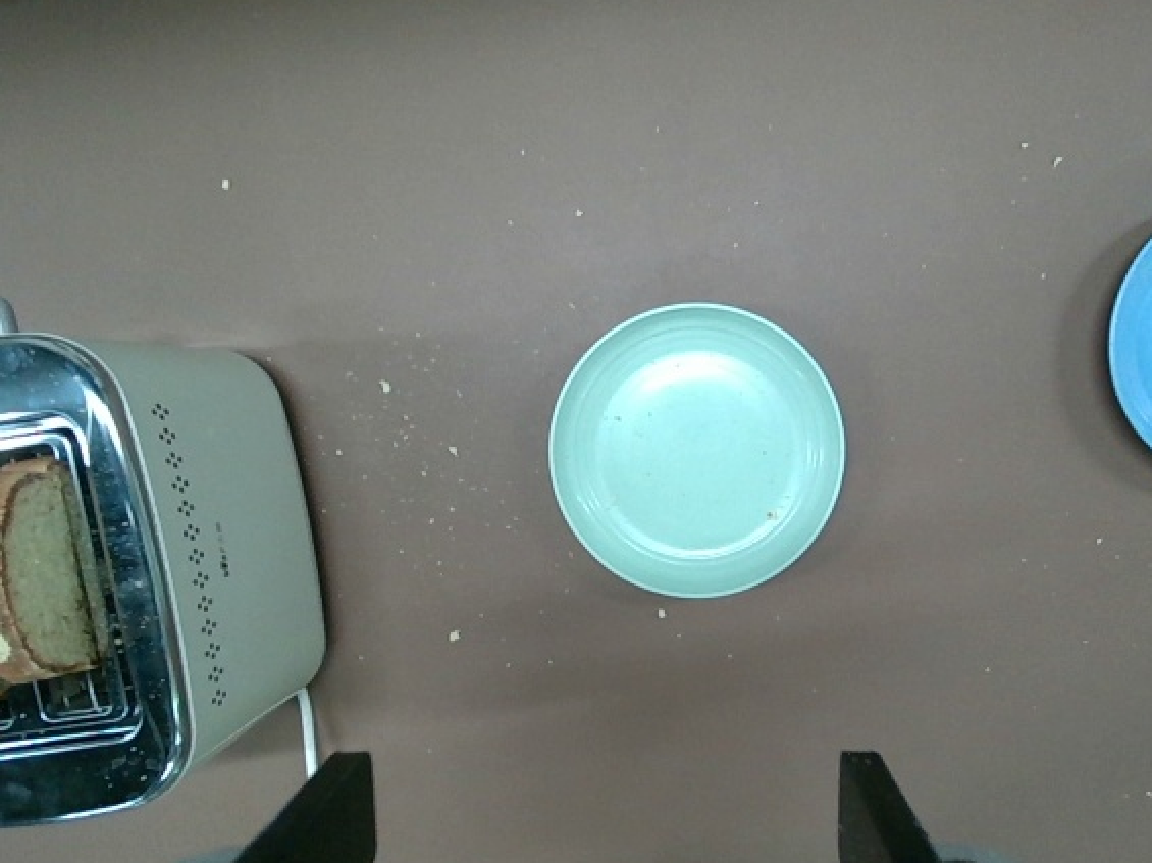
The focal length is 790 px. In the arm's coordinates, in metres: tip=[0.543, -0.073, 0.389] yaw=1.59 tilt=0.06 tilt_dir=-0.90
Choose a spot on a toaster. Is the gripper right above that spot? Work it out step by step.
Toaster: at (170, 435)
Where the gripper would land: (671, 489)
Error right in the image ≈ -0.260 m
Error up in the image ≈ 0.052 m
Image right, in the arm's axes = (cos(yaw), sin(yaw)) = (cos(1.59), sin(1.59)) = (-0.019, 1.000)
Image up, in the arm's axes = (-sin(yaw), cos(yaw)) = (-1.000, -0.019)
Move = error right × image right + error up × image up = -0.260 × (-0.019, 1.000) + 0.052 × (-1.000, -0.019) = (-0.047, -0.261) m
Target = tip + move = (0.543, -0.073) + (-0.047, -0.261) = (0.496, -0.334) m
Length of the move = √((-0.047)² + (-0.261)²) = 0.265 m
Lined up (within 0.02 m)? 0.265 ≥ 0.02, so no
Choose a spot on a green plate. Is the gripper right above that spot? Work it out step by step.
Green plate: at (696, 441)
Where the gripper would land: (671, 489)
Error right in the image ≈ 0.017 m
Error up in the image ≈ 0.033 m
Image right, in the arm's axes = (cos(yaw), sin(yaw)) = (cos(1.59), sin(1.59)) = (-0.019, 1.000)
Image up, in the arm's axes = (-sin(yaw), cos(yaw)) = (-1.000, -0.019)
Move = error right × image right + error up × image up = 0.017 × (-0.019, 1.000) + 0.033 × (-1.000, -0.019) = (-0.033, 0.016) m
Target = tip + move = (0.543, -0.073) + (-0.033, 0.016) = (0.510, -0.057) m
Length of the move = √((-0.033)² + 0.016²) = 0.037 m
Lined up (within 0.02 m)? 0.037 ≥ 0.02, so no
